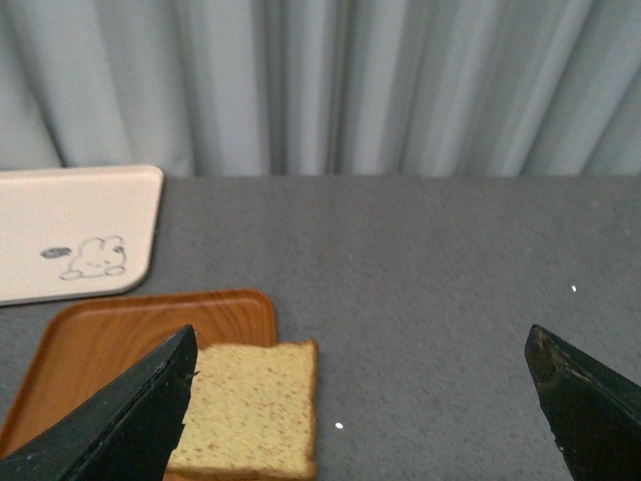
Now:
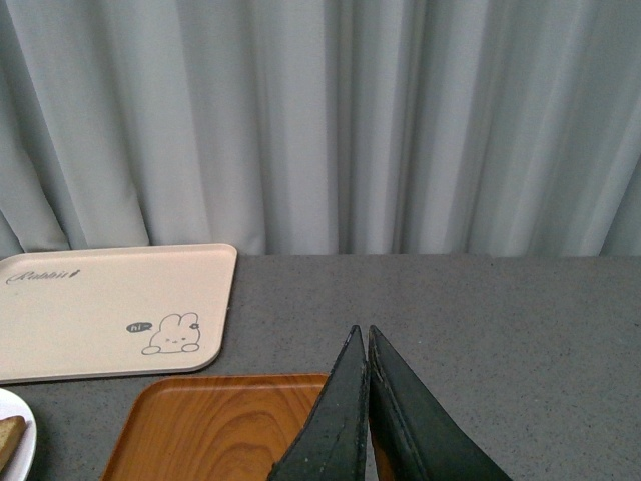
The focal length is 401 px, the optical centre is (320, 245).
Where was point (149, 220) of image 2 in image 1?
[59, 140]
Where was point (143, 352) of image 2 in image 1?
[63, 277]
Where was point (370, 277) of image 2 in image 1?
[303, 197]
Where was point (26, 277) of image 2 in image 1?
out of view
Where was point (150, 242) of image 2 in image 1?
[62, 162]
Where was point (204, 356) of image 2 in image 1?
[130, 278]
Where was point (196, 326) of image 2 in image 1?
[121, 249]
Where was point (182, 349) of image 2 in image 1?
[106, 272]
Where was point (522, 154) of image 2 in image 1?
[453, 72]
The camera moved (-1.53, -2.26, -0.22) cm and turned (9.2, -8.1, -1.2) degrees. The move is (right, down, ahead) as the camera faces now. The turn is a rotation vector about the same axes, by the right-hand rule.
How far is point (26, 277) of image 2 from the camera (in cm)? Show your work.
In image 1: out of view, so can't triangulate
Depth by eye ≈ 61.5 cm
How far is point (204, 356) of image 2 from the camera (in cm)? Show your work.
In image 1: (130, 278)
Lens distortion: small
Corrected for the turn = (130, 278) rotated by (-9.2, 8.1, 1.2) degrees = (191, 337)
Parallax in y = 337 - 356 = -19 px
Pixels from centre = 337 - 245 = 92 px
Depth = (focal length × move down - pixels from centre × move ahead) / parallax = (401 × (-2.26) - 92 × (-0.22)) / (-19) = (-906.26 - (-20.24)) / (-19) = -886.02 / (-19) = 46.6 cm
